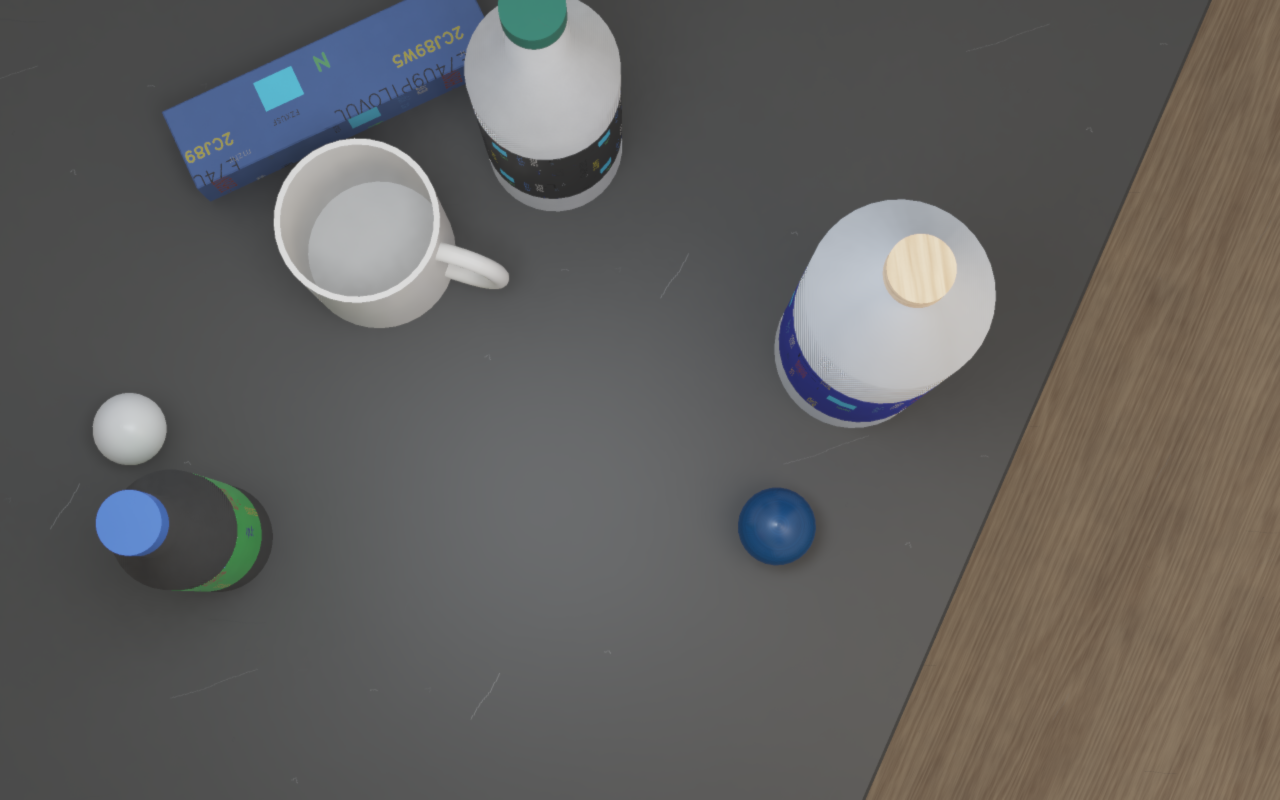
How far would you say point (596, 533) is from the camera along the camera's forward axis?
1284 millimetres

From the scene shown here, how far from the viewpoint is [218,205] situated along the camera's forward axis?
4.264 ft

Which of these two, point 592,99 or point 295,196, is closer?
point 592,99

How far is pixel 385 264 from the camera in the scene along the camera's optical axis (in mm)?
1293

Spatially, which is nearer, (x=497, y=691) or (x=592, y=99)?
(x=592, y=99)

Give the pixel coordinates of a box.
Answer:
(323, 93)

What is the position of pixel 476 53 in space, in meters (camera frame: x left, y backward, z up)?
(0.078, -1.103, 0.166)

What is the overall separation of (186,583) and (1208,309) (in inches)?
52.39

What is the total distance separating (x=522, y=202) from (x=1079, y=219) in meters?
0.315

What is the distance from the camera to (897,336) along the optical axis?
102.4 cm

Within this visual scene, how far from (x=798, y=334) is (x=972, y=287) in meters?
0.118

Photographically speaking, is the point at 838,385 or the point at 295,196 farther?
the point at 295,196

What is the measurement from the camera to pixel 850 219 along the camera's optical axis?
105.9 centimetres

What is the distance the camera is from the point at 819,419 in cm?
128.6

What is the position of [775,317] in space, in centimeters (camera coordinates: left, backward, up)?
(-7.6, -129.5, 4.6)

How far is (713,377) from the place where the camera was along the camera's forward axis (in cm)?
129.2

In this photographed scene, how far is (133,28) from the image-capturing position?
4.294 ft

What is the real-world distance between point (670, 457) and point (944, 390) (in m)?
0.158

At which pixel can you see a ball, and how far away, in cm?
[776, 526], 124.1 cm
